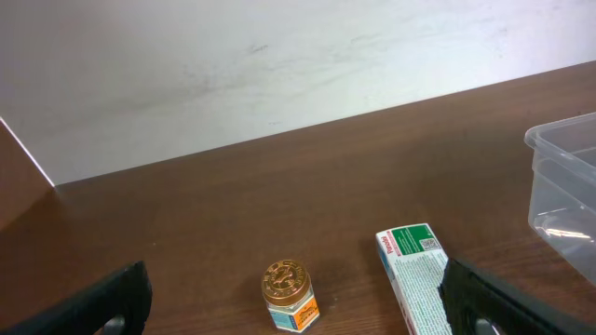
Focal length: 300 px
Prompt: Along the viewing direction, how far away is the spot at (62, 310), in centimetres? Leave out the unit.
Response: 6

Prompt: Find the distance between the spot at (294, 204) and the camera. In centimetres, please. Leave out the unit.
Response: 42

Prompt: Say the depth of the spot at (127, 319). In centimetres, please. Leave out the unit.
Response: 8

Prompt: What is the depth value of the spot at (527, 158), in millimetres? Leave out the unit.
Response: 387

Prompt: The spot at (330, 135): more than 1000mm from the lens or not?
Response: No

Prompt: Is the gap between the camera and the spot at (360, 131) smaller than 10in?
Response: No

